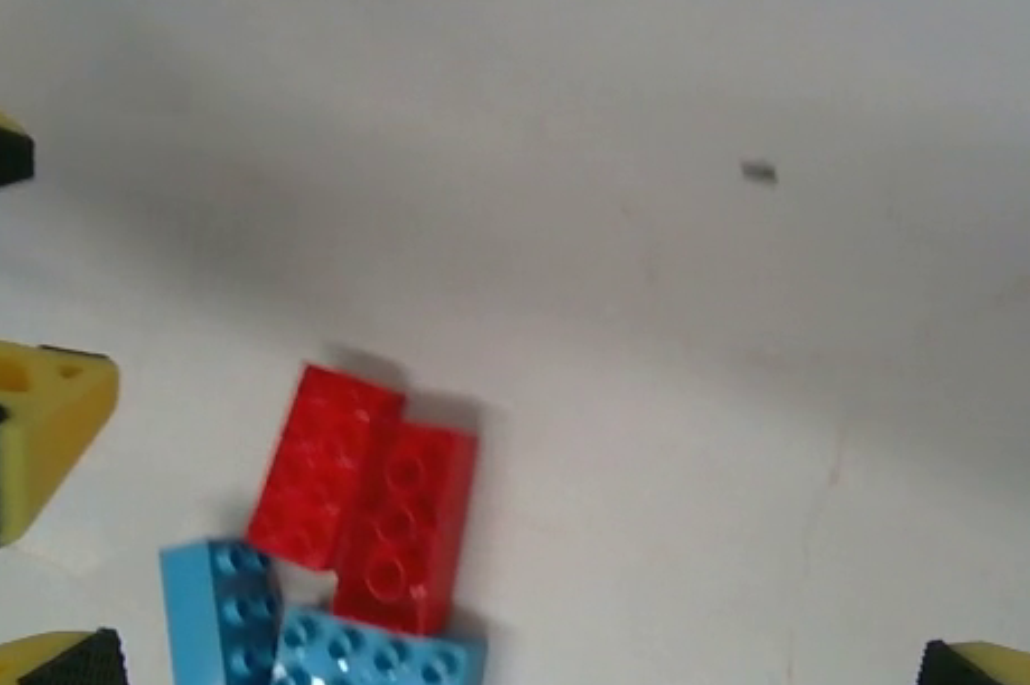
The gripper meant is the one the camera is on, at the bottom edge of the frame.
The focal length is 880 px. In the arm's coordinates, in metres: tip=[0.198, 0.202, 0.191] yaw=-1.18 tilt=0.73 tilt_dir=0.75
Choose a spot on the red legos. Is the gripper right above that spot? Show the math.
Red legos: pixel (372, 495)
Where the gripper would land: (698, 599)
Offset right in the picture: about -0.098 m
Offset up in the picture: about 0.031 m
Picture right, in the arm's axes = (cos(yaw), sin(yaw)) = (cos(-1.18), sin(-1.18)) = (0.381, -0.925)
Picture up, in the arm's axes = (-sin(yaw), cos(yaw)) = (0.925, 0.381)
Move = offset right * picture right + offset up * picture up = -0.098 * (0.381, -0.925) + 0.031 * (0.925, 0.381) = (-0.009, 0.102) m
Target = tip + move = (0.198, 0.202) + (-0.009, 0.102) = (0.189, 0.304) m
Distance to move = sqrt((-0.009)^2 + 0.102^2) = 0.102 m
Lined up (within 0.02 m)? 0.102 >= 0.02, so no
